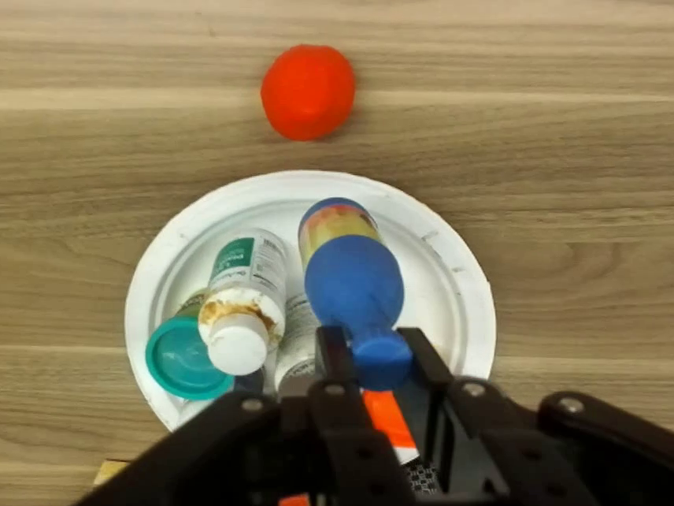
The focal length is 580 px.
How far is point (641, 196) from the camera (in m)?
0.31
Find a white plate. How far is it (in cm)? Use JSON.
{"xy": [262, 202], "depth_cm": 30.5}
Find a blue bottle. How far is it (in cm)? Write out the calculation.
Location: (353, 282)
Endpoints: (315, 313), (401, 274)
Size in pixels = √((401 - 315)² + (313 - 274)²) = 94 px
Physical size ≈ 3.1 cm
Distance from the camera = focal length × physical size / size in pixels = 580 × 3.1 / 94 = 19.1 cm
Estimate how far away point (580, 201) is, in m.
0.31
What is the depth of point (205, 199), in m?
0.31
